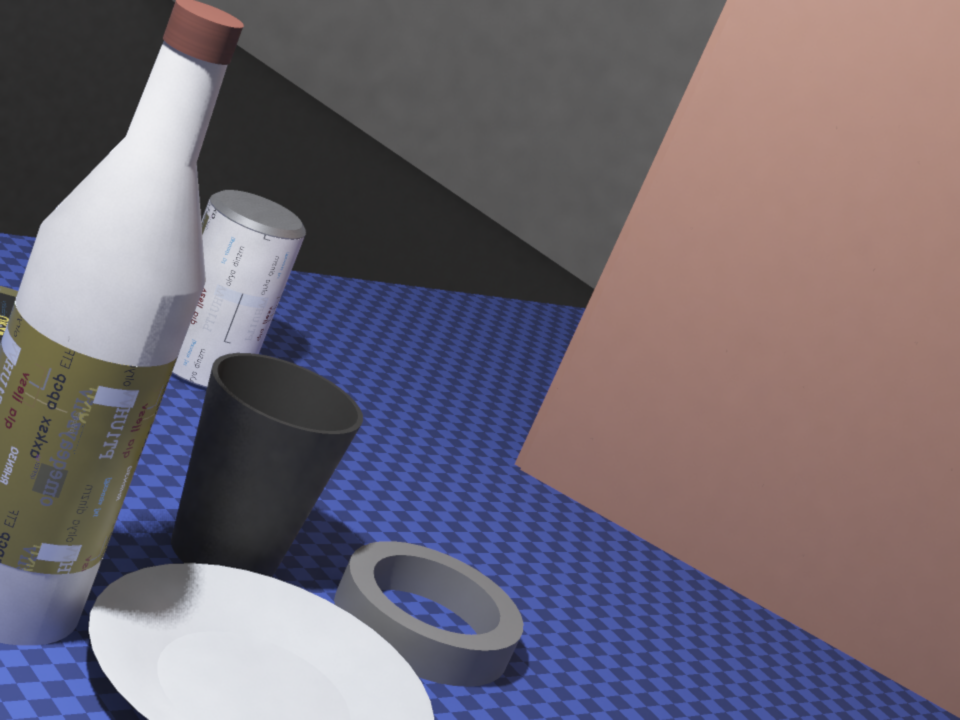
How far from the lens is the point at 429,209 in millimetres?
4838

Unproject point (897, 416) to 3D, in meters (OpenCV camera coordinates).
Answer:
(0.274, 0.037, 1.121)

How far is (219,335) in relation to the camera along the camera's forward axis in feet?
3.66

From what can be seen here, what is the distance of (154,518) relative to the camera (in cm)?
95.0

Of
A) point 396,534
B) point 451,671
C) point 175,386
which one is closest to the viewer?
point 451,671

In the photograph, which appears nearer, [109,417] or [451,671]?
[109,417]

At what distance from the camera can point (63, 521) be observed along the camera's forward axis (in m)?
0.77

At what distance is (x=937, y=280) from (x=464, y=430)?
14.08 inches

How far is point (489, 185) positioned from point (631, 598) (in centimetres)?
398.0

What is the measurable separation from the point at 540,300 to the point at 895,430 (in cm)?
334.6

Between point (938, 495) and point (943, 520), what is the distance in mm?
17

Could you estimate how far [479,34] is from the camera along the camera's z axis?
16.598ft

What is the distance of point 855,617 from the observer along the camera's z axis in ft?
3.79

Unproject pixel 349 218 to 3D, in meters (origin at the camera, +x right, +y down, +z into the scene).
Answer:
(-0.339, -0.368, 4.444)

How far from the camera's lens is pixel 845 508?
114.5 cm

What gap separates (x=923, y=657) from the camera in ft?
3.75

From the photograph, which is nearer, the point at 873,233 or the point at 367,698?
the point at 367,698

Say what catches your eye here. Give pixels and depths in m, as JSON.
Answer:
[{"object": "cup", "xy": [259, 461], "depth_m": 0.881}]
